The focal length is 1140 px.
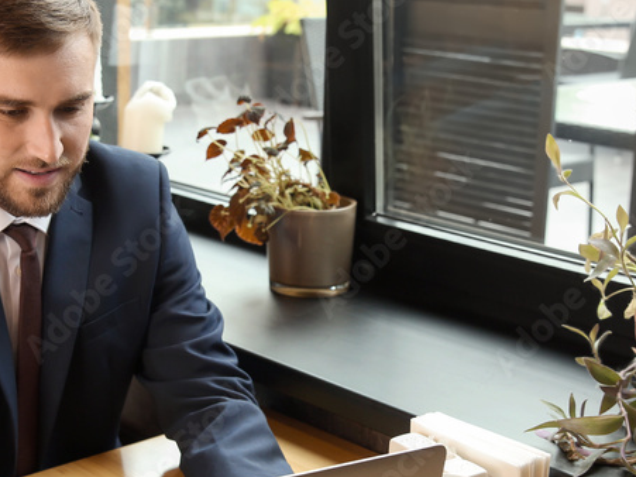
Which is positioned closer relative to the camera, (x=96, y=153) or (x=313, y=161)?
(x=96, y=153)

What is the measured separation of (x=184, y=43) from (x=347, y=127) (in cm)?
53

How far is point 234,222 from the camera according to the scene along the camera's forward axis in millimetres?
1991

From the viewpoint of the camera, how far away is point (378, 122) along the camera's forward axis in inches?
81.1

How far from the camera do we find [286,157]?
7.12 feet

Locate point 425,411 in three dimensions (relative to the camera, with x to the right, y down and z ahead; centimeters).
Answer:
(14, 23, 152)

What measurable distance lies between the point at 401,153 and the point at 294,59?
312mm

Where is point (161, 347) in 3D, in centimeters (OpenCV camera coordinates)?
(-23, 16, 163)

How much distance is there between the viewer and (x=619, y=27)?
1.65 metres

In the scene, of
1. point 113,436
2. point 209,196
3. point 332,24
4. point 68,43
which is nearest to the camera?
point 68,43

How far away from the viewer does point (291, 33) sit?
7.22 ft

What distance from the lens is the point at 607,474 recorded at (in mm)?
1368

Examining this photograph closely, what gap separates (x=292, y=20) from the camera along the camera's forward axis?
7.19ft

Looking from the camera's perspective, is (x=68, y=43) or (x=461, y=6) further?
(x=461, y=6)

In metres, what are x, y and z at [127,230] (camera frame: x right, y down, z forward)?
(-0.28, -0.01, 1.64)

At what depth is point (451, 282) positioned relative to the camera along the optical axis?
1.97 metres

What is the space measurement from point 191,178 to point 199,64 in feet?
0.83

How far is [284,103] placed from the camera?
2.24 metres

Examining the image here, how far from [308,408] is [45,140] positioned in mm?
557

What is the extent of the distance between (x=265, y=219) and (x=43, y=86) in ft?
2.09

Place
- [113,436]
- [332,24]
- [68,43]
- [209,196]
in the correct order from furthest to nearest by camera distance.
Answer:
[209,196]
[332,24]
[113,436]
[68,43]

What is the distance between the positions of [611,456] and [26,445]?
800 mm

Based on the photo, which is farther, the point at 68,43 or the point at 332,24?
the point at 332,24
